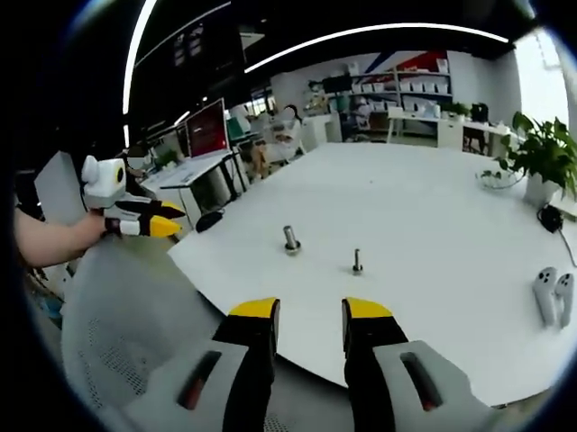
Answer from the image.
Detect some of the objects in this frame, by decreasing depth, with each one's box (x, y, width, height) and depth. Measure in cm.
1. white desk: [302, 112, 41, 39]; 347.6 cm
2. green potted plant: [156, 149, 23, 18]; 303.8 cm
3. red monitor screen: [187, 99, 40, 59]; 74.5 cm
4. white desk: [141, 149, 108, 86]; 64.5 cm
5. black computer mouse: [196, 210, 28, 22]; 61.9 cm
6. metal bolt: [283, 226, 17, 29]; 41.3 cm
7. white desk: [169, 143, 408, 262]; 39.2 cm
8. metal bolt: [353, 248, 10, 27]; 33.5 cm

